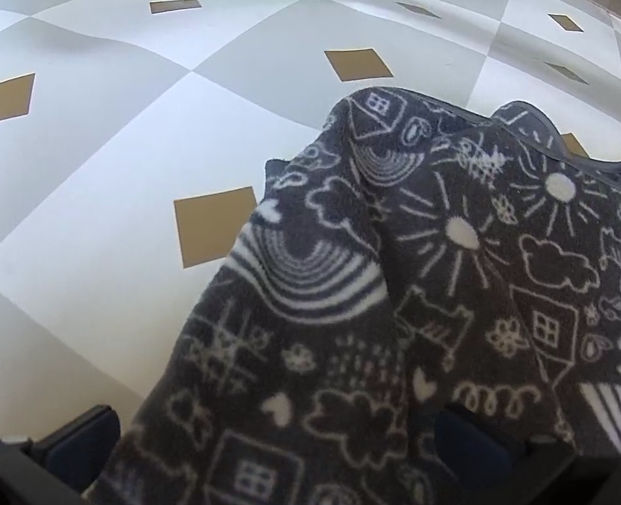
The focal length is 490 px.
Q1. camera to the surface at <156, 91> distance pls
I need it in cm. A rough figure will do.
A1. Looks like 28 centimeters.

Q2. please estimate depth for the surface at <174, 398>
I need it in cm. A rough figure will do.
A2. Looks like 13 centimeters.

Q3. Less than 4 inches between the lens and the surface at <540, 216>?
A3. no

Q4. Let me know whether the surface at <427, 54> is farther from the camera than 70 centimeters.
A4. no

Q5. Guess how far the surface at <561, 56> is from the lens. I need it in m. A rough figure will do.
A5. Around 0.47 meters.

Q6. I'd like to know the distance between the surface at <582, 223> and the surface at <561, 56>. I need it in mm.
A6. Approximately 358 millimeters.

